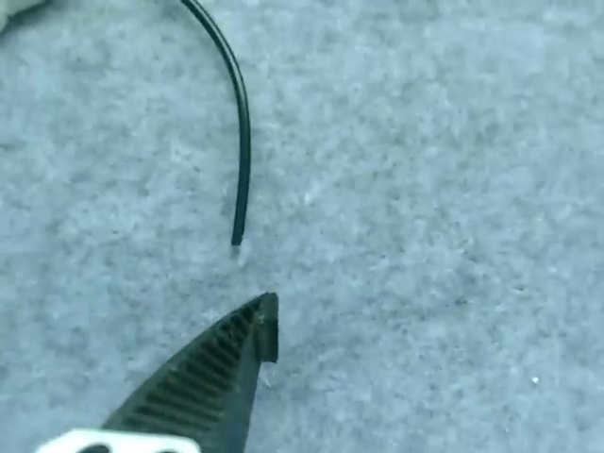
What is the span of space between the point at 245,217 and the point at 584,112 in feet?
0.39

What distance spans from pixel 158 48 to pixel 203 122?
0.090 feet

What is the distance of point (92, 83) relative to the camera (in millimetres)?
133

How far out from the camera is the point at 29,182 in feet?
0.42

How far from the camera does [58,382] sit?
0.412 ft

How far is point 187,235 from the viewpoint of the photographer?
13.1 cm

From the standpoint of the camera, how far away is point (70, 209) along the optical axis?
0.424 feet

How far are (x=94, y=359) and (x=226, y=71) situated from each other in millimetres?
96

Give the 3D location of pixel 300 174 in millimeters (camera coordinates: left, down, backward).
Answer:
(4, -17, -135)

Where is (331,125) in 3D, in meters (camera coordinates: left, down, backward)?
(-0.006, -0.032, -0.137)

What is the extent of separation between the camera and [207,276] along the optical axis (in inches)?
5.15

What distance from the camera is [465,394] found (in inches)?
5.25

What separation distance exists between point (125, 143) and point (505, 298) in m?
0.13

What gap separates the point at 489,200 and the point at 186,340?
0.344 ft

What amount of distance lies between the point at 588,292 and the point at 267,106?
0.393 feet

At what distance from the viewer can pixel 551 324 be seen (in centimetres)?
13.7

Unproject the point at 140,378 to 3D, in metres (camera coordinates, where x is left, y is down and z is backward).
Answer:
(0.052, 0.045, -0.127)

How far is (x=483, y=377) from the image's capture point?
0.13 meters
